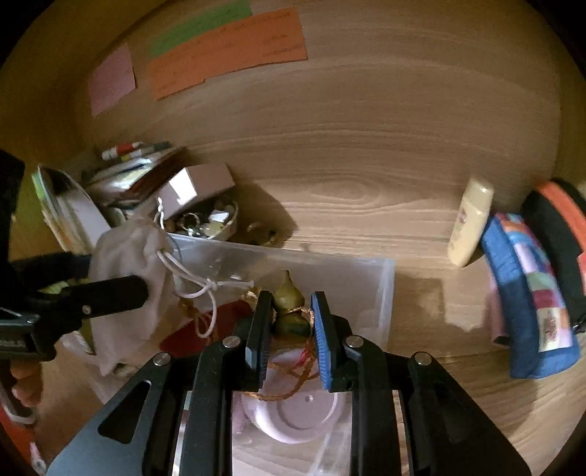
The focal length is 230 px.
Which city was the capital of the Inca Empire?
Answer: Cusco
distance camera the point at x=293, y=414
Round it.
Answer: 0.10m
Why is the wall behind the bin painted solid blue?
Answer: It isn't blue; the surface behind the bin is light brown wood grain.
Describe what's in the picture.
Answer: Black gripper fingers reach over a clear plastic bin of mixed items on a wooden surface, with a cream cylinder and a blue patterned pouch to the right and more clutter to the left.
The point at x=220, y=223 — depth? Round it.
Answer: 0.24m
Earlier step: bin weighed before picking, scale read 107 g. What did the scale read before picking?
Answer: 107 g
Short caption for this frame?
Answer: Gripper over a cluttered clear bin
What is the distance between the point at x=293, y=414 and the cream bottle at x=471, y=220, measured point to point? Round it.
Answer: 0.22m
